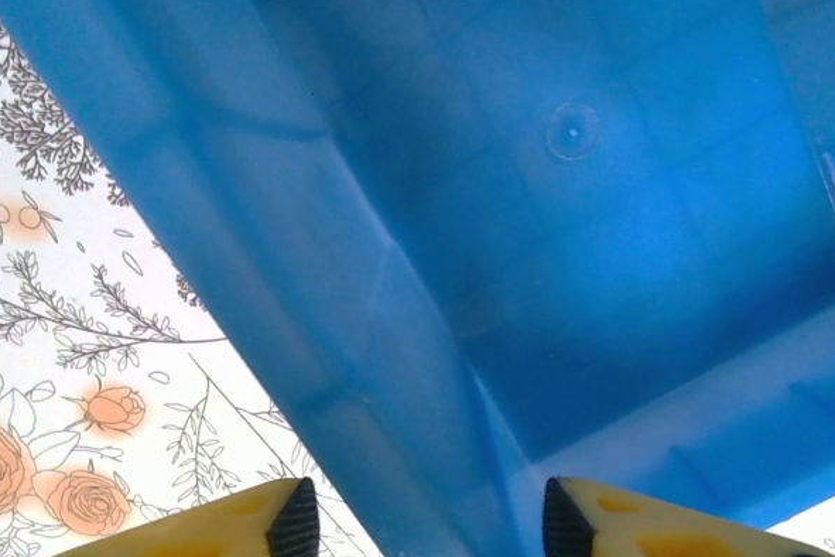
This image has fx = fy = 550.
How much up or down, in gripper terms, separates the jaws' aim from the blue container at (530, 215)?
Approximately 2.1cm up.
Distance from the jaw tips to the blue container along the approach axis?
Still 9.8cm.
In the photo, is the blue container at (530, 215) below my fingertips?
No.
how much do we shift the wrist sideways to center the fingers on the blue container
About 3.2cm to the right, I think.
